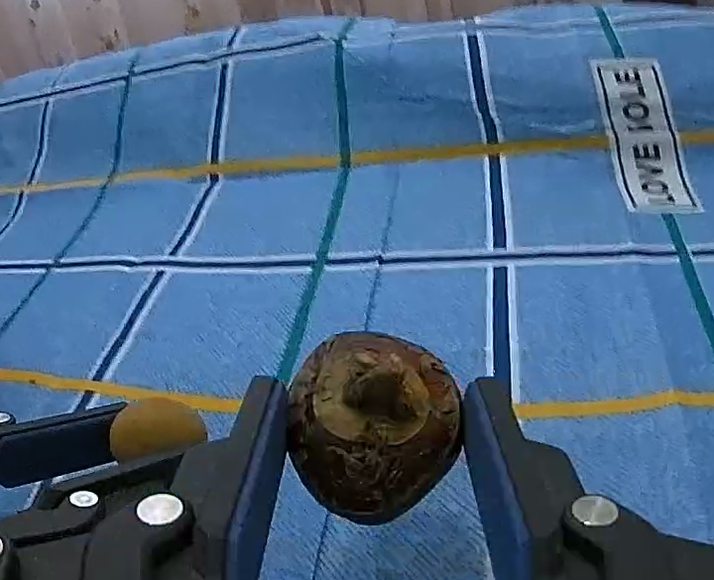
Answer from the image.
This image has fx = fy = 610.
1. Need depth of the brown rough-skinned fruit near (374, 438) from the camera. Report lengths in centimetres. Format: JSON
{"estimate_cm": 11.5}
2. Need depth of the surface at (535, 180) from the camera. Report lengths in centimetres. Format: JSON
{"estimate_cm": 27.5}
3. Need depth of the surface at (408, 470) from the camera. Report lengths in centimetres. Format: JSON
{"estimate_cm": 11.6}
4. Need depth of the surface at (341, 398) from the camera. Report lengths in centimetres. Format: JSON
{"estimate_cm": 11.9}
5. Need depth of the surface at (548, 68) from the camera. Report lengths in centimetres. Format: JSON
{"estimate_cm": 28.6}
